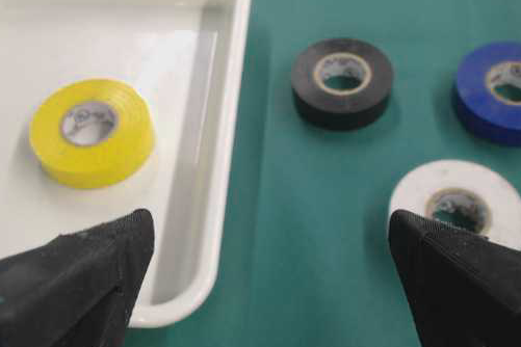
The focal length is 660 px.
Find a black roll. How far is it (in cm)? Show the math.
Pixel: (331, 108)
Opposite edges: (292, 84), (391, 84)
Size in the image = 391 − 292 = 99 px
Actual size ≈ 6.4 cm
Distance from the camera = focal length × actual size / size in the image = 660 × 6.4 / 99 = 42.7 cm
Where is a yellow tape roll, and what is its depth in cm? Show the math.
Pixel: (90, 132)
Opposite edges: (33, 149), (150, 119)
Size in the image = √((150 − 33)² + (149 − 119)²) = 121 px
Actual size ≈ 7.4 cm
Distance from the camera = focal length × actual size / size in the image = 660 × 7.4 / 121 = 40.4 cm
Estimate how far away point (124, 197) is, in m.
0.413
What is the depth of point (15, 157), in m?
0.433
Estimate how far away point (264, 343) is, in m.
0.359
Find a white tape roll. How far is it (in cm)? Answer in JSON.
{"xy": [465, 194], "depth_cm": 38.5}
